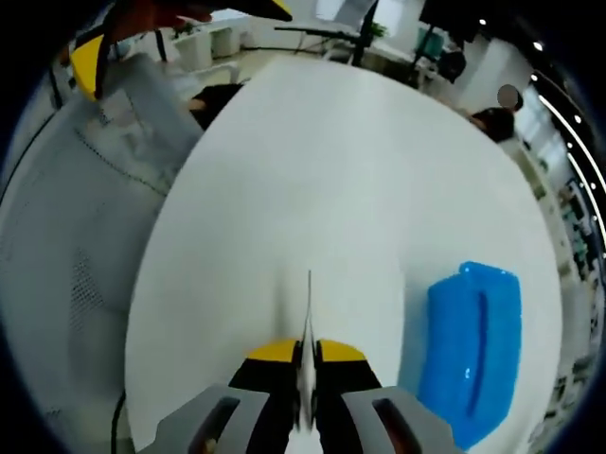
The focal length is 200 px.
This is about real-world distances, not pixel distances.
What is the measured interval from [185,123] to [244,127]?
0.256 ft

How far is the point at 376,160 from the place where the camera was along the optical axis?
0.219m

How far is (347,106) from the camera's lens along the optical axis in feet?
0.892

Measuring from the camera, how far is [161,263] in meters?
0.134

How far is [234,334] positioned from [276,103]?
0.972ft

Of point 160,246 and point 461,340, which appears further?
point 160,246

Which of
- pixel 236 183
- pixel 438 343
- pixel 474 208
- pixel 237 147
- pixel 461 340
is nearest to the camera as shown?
pixel 461 340

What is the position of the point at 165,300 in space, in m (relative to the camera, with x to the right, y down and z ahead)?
(-0.109, 0.047, 0.123)

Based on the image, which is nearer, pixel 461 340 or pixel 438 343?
pixel 461 340

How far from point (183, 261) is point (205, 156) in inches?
4.65

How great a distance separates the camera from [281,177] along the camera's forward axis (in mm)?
185

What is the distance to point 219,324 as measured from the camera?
0.125 metres

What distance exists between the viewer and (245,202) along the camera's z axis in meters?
0.168

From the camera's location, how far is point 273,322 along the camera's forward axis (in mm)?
133

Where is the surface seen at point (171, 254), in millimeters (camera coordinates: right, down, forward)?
(-110, 12, 138)

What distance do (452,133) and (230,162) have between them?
1.582 feet

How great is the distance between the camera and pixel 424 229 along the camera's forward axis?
0.189 m
